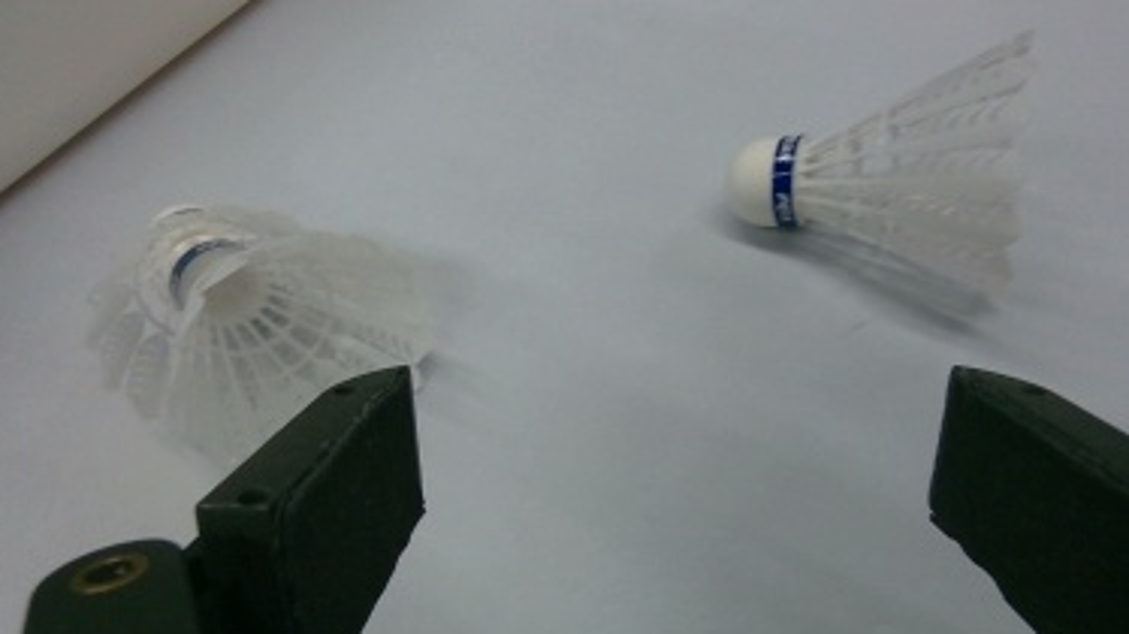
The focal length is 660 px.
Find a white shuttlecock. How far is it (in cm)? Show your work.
Pixel: (904, 185)
Edge pixels: (752, 144), (1014, 165)
Apparent span = √((1014 − 752)² + (165 − 144)²) = 263 px
Physical span ≈ 6.8 cm
Distance from the camera = focal length × physical span ÷ apparent span = 660 × 6.8 ÷ 263 = 17.1 cm
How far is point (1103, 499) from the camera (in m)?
0.070
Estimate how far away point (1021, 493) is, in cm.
8.1
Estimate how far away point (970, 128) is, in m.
0.146
